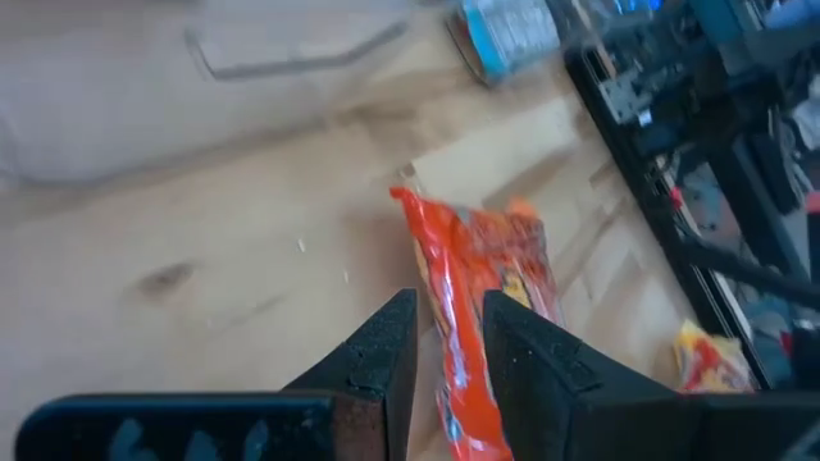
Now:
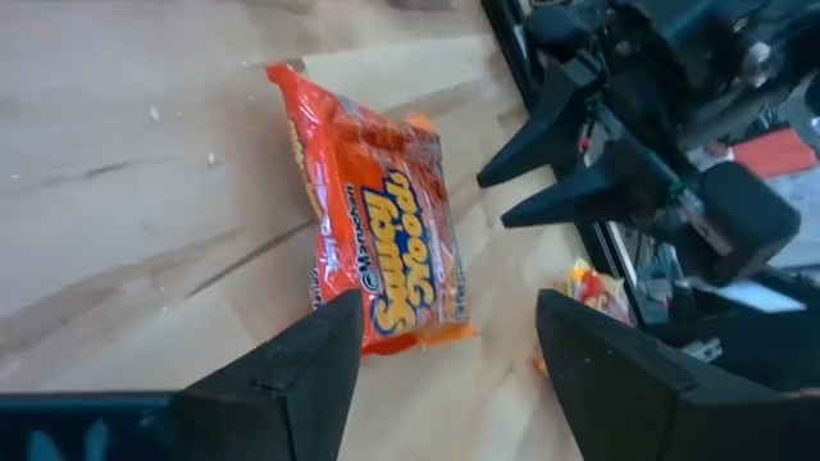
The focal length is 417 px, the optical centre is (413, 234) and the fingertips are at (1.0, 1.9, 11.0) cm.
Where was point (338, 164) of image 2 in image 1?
[462, 280]
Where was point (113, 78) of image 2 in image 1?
[267, 219]
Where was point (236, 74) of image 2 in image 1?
[360, 192]
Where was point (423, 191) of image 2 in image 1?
[534, 286]
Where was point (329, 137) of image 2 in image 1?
[452, 255]
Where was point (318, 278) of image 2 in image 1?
[449, 393]
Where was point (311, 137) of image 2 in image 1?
[436, 255]
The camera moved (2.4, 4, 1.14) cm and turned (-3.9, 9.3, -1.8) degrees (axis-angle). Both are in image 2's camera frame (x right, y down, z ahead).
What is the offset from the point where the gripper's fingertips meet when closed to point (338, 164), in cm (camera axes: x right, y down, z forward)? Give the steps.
In image 1: (462, 280)
Lens distortion: small
Corrected for the turn = (462, 280) rotated by (3.9, -9.3, 1.8) degrees = (393, 252)
Shift in y = 252 − 164 = 88 px
Pixels from centre = 252 − 234 = 18 px
Depth = (focal length × move down − pixels from centre × move ahead) ÷ shift = (417 × 4 − 18 × 1.14) ÷ 88 = (1668 − 20.52) ÷ 88 = 1647.48 ÷ 88 = 18.7 cm
Right of the camera = (x − centre x) × depth ÷ focal length = (338 − 413) × 18.7 ÷ 417 = -3.4 cm
Down from the camera = (y − centre y) × depth ÷ focal length = (164 − 234) × 18.7 ÷ 417 = -3.1 cm
Offset = (right, down, depth) − fingertips = (-3.4, -3.1, 18.7) − (1.0, 1.9, 11.0) = (-4.4, -5.0, 7.7) cm
Between the fingers? no
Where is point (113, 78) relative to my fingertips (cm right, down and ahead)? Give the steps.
In image 1: (267, 219)
Lens distortion: small
Corrected for the turn = (267, 219) rotated by (3.9, -9.3, 1.8) degrees = (186, 182)
Shift in y = 182 − 78 = 104 px
Pixels from centre = 182 − 234 = -52 px
Depth = (focal length × move down − pixels from centre × move ahead) ÷ shift = (417 × 4 − (-52) × 1.14) ÷ 104 = (1668 − (-59.28)) ÷ 104 = 1727.28 ÷ 104 = 16.6 cm
Right of the camera ≈ -12.1 cm
Down from the camera ≈ -6.3 cm
Offset = (right, down, depth) − fingertips = (-12.1, -6.3, 16.6) − (1.0, 1.9, 11.0) = (-13.1, -8.2, 5.6) cm
Between the fingers? no
